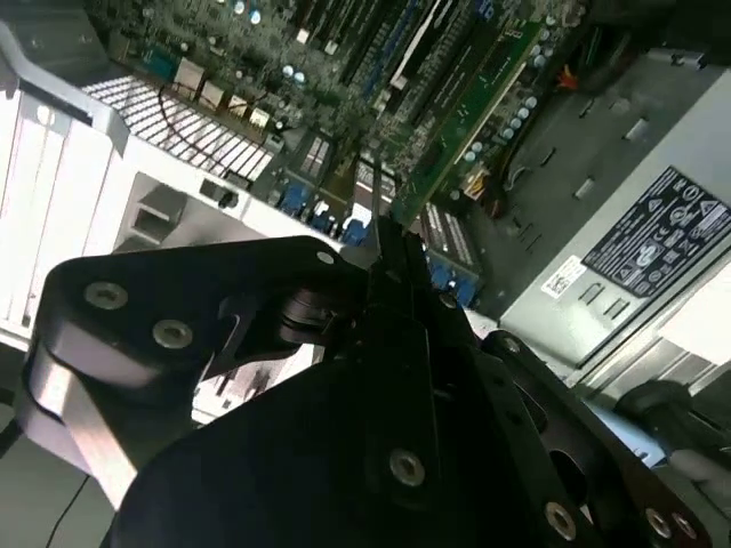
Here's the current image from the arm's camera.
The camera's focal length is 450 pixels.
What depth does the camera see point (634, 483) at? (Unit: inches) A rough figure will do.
3 inches.
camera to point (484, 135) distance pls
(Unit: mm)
352 millimetres.
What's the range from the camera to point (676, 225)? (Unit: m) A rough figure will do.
0.24 metres.
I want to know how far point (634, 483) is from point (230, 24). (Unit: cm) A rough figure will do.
36 centimetres.
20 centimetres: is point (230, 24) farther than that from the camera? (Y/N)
Y.
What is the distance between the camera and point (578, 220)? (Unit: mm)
246 millimetres.
